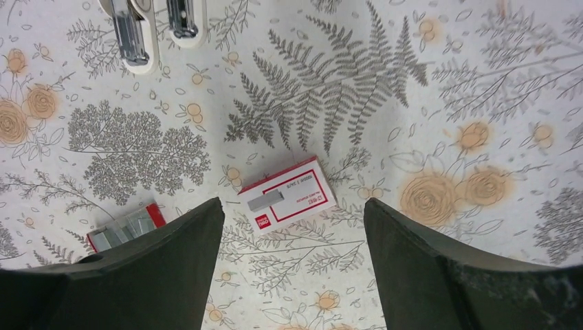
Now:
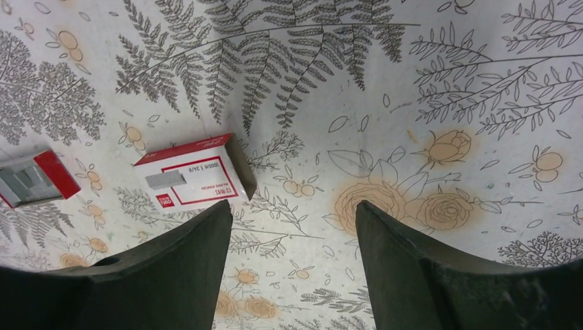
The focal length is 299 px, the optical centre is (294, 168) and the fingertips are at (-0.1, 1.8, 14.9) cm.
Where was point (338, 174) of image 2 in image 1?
[400, 173]
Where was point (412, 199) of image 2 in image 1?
[458, 182]
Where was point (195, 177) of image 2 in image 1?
[292, 192]
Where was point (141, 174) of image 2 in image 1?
[243, 201]
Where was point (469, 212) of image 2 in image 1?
[503, 184]
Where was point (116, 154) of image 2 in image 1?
[214, 195]
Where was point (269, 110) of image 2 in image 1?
[343, 133]
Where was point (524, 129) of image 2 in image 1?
[518, 113]
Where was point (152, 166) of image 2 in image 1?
[255, 190]
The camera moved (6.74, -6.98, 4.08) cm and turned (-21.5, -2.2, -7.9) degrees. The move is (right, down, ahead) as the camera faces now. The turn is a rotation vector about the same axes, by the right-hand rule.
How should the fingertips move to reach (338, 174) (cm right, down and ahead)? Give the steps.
Match in image 1: (400, 173)
Lens distortion: small
Without the rotation = (400, 173) rotated by (21.5, 2.2, 7.9) degrees = (426, 73)
Shift in y = 73 - 174 = -101 px
Pixels from centre = 73 - 168 = -95 px
Depth = (focal length · move down - pixels from centre · move ahead) / shift = (299 · (-6.98) - (-95) · 4.08) / (-101) = (-2087.02 - (-387.6)) / (-101) = -1699.42 / (-101) = 16.8 cm
Right of the camera = (x - centre x) · depth / focal length = (338 - 294) · 16.8 / 299 = 2.5 cm
Down from the camera = (y - centre y) · depth / focal length = (174 - 168) · 16.8 / 299 = 0.3 cm
From the fingertips = (right, down, depth) - fingertips = (2.5, 0.3, 16.8) - (-0.1, 1.8, 14.9) = (2.6, -1.5, 1.9) cm
Would closing now pinch that exact spot? no
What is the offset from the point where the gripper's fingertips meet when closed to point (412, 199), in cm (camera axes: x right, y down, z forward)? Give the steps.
Match in image 1: (458, 182)
Lens distortion: small
Without the rotation = (458, 182) rotated by (21.5, 2.2, 7.9) degrees = (485, 91)
Shift in y = 91 - 199 = -108 px
Pixels from centre = 91 - 168 = -77 px
Depth = (focal length · move down - pixels from centre · move ahead) / shift = (299 · (-6.98) - (-77) · 4.08) / (-108) = (-2087.02 - (-314.16)) / (-108) = -1772.86 / (-108) = 16.4 cm
Right of the camera = (x - centre x) · depth / focal length = (412 - 294) · 16.4 / 299 = 6.5 cm
Down from the camera = (y - centre y) · depth / focal length = (199 - 168) · 16.4 / 299 = 1.7 cm
From the fingertips = (right, down, depth) - fingertips = (6.5, 1.7, 16.4) - (-0.1, 1.8, 14.9) = (6.6, -0.1, 1.5) cm
Would closing now pinch that exact spot? no
